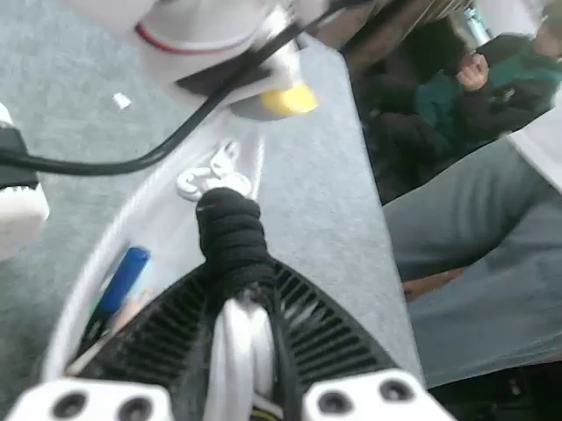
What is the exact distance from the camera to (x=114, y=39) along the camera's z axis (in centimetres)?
42.7

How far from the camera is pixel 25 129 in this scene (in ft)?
1.068

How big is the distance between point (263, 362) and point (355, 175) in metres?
0.540

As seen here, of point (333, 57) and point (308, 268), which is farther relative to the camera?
point (333, 57)

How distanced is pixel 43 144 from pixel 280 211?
25.1 cm

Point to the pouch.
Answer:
(158, 210)

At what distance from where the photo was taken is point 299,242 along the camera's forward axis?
47.5 centimetres

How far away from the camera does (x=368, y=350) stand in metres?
0.090

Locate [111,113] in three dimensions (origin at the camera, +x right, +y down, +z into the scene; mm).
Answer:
(-158, -89, 385)

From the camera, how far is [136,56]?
17.18 inches

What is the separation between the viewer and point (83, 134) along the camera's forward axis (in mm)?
356

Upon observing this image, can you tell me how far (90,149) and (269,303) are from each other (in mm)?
305

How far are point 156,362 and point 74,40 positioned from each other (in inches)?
15.88

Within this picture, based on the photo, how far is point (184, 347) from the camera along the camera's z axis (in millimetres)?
91

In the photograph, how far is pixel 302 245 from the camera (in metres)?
0.476

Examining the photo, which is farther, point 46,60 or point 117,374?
point 46,60

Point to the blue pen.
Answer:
(120, 282)

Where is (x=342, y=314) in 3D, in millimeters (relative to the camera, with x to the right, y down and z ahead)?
(17, 28, 102)

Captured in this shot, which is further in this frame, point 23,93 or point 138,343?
point 23,93
